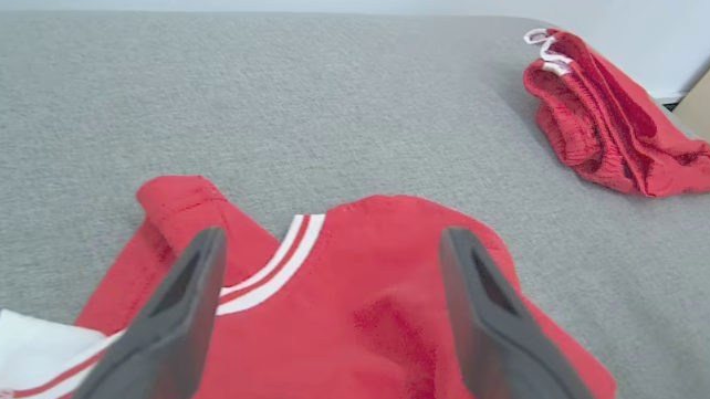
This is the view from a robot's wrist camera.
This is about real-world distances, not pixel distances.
### How far apart, point to point, are the spot at pixel (197, 129) and the spot at pixel (7, 122)?
Approx. 0.089 m

### Looking at this photo, what's the depth of the spot at pixel (7, 122)?
Approx. 0.243 m

### Let me know the depth of the spot at pixel (326, 105).
Approx. 0.339 m

### Estimate the distance from the camera to the spot at pixel (220, 129).
Approx. 0.289 m

### Which one is closer to the lens, the spot at pixel (43, 146) or the spot at pixel (497, 321), in this image?
The spot at pixel (497, 321)

